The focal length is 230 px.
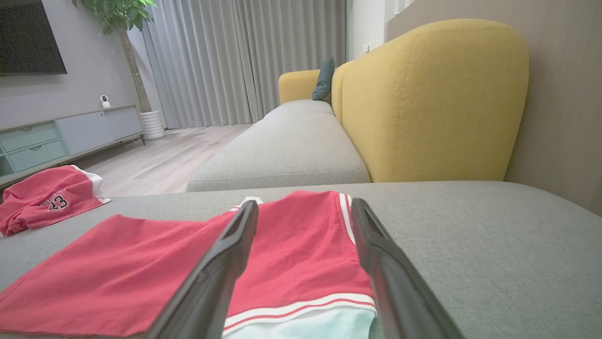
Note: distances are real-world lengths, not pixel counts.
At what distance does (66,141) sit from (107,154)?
68.6 centimetres

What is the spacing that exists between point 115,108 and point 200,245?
3.086 m

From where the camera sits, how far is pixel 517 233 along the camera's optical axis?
28.6cm

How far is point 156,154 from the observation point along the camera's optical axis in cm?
241.3

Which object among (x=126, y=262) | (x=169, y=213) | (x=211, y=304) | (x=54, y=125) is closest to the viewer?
(x=211, y=304)

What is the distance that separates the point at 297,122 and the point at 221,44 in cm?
305.2

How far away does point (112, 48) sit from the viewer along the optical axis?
9.202 ft

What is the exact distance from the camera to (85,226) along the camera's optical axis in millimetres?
389

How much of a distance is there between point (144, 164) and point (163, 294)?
2.309 m

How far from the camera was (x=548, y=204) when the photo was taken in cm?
36.2

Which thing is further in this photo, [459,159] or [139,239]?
[459,159]

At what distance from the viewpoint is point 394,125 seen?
548mm

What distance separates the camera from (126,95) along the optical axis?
9.943ft

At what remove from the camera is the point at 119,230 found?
0.973ft

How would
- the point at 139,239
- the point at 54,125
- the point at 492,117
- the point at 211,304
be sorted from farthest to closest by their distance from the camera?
the point at 54,125 > the point at 492,117 > the point at 139,239 > the point at 211,304

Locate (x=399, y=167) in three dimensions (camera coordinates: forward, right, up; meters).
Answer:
(0.580, 0.246, 0.051)

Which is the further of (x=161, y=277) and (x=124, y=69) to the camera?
(x=124, y=69)

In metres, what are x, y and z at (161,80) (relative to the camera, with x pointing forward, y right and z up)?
(3.645, -2.243, 1.718)

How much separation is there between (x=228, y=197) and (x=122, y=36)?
3.641m

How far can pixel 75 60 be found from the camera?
92.52 inches

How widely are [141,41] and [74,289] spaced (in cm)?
440.2

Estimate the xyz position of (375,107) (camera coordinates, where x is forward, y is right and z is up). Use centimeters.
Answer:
(65.0, 20.7, 22.8)

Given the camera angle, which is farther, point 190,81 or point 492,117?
point 190,81
